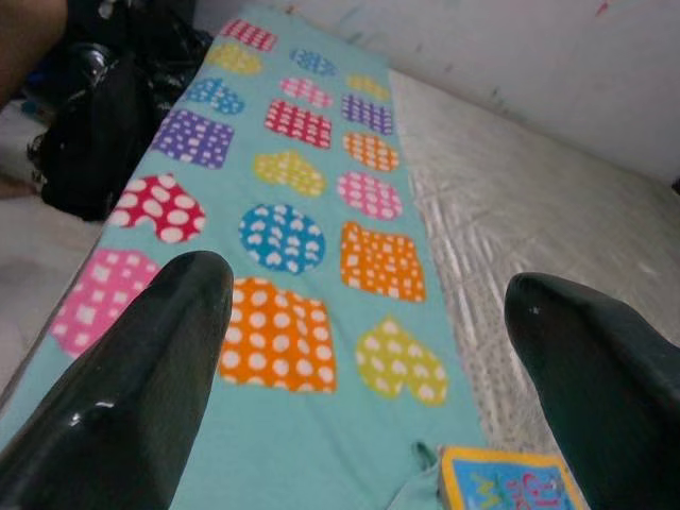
Prompt: I need the actual distance from the point at (514, 343) to the point at (299, 453), not the on-screen one.
Response: Approximately 340 mm

Prompt: I need the actual distance from the point at (1, 203) to the point at (355, 307), not the on-screen one.
Response: Approximately 812 mm

Prompt: I need the actual distance from the point at (394, 475) to the point at (432, 490), not the on-screen one.
Response: Approximately 39 mm

